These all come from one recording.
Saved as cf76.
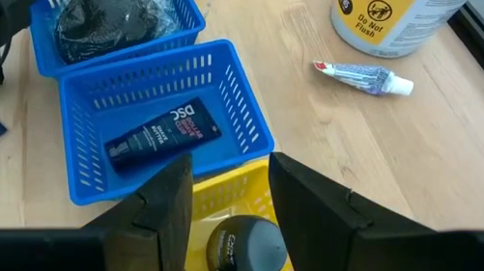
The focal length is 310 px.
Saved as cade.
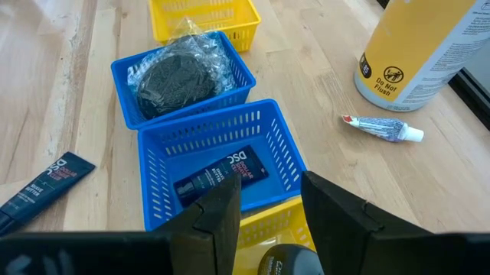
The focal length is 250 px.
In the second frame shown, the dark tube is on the left.
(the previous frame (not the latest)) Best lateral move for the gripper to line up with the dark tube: left.
